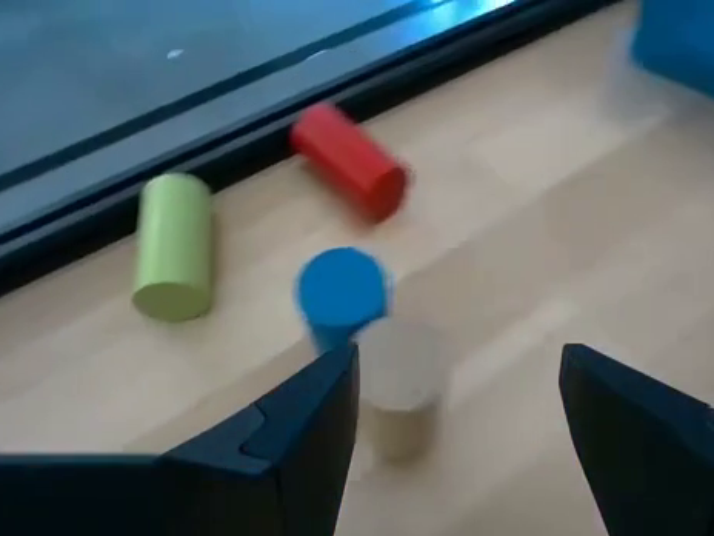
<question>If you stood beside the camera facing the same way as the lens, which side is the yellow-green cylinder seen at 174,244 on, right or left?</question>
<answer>Left.</answer>
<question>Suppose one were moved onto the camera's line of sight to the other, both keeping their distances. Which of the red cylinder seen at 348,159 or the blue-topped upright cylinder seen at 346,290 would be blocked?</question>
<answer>The red cylinder.</answer>
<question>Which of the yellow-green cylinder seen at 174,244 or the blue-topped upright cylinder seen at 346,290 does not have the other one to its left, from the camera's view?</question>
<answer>The yellow-green cylinder.</answer>
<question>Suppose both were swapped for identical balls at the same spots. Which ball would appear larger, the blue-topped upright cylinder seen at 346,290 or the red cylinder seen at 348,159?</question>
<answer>The blue-topped upright cylinder.</answer>
